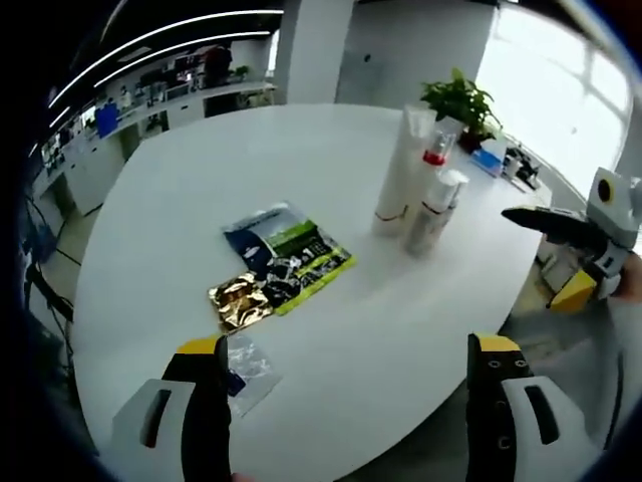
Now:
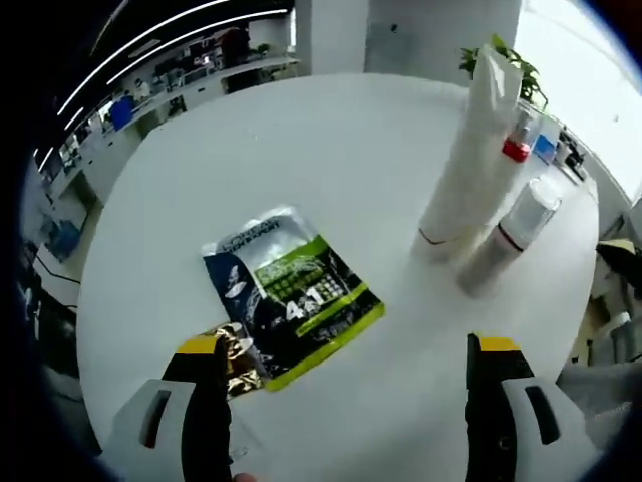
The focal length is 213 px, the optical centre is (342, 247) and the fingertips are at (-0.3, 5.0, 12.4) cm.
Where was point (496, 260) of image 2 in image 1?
[424, 224]
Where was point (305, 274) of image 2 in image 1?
[300, 241]
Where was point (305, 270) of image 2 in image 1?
[300, 238]
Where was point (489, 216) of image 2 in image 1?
[417, 199]
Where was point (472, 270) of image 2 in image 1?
[412, 235]
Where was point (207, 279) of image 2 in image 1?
[227, 246]
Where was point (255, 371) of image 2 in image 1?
[267, 302]
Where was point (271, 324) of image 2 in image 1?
[279, 271]
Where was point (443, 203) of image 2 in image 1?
[387, 192]
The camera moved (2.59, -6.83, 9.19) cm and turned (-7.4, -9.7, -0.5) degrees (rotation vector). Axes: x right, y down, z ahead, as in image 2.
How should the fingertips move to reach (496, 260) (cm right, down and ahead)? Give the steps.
Match in image 1: (424, 224)
Lens distortion: too large to triangulate
Estimated depth ≈ 13.0 cm
Right of the camera ≈ 11.6 cm
Down from the camera ≈ 1.0 cm
Offset = (right, down, depth) − fingertips = (11.6, 1.0, 13.0) − (-0.3, 5.0, 12.4) = (11.9, -4.0, 0.6) cm
Between the fingers? no
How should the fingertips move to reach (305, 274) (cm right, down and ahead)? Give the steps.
Match in image 1: (300, 241)
Lens distortion: small
Without the rotation = (300, 241) rotated by (7.4, 9.7, 0.5) degrees = (337, 213)
Shift in y = 213 − 274 = -61 px
Pixels from centre = 213 − 247 = -34 px
Depth = (focal length × move down − pixels from centre × move ahead) ÷ shift = (213 × (-6.83) − (-34) × 9.19) ÷ (-61) = (-1454.79 − (-312.46)) ÷ (-61) = -1142.33 ÷ (-61) = 18.7 cm
Right of the camera = (x − centre x) × depth ÷ focal length = (305 − 342) × 18.7 ÷ 213 = -3.2 cm
Down from the camera = (y − centre y) × depth ÷ focal length = (274 − 247) × 18.7 ÷ 213 = 2.4 cm
Offset = (right, down, depth) − fingertips = (-3.2, 2.4, 18.7) − (-0.3, 5.0, 12.4) = (-2.9, -2.6, 6.3) cm
Between the fingers? no
